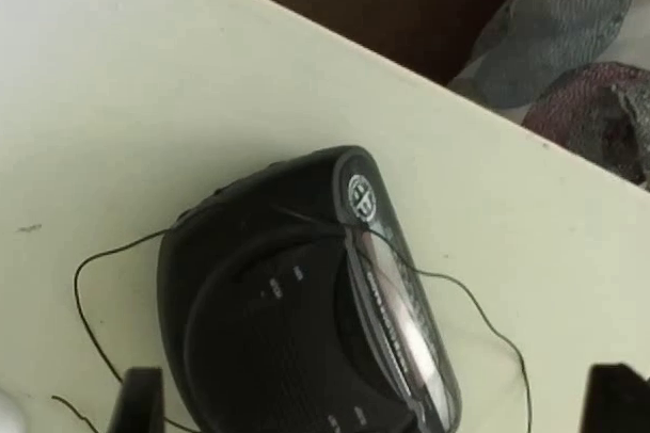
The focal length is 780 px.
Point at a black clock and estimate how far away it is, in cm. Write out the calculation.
Pixel: (289, 335)
Endpoints: (175, 380), (423, 287)
Size in the image = √((423 - 175)² + (380 - 287)²) = 265 px
Actual size ≈ 10.6 cm
Distance from the camera = focal length × actual size / size in the image = 780 × 10.6 / 265 = 31.2 cm
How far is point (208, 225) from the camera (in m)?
0.295
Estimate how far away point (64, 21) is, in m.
0.313
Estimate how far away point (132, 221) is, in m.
0.331
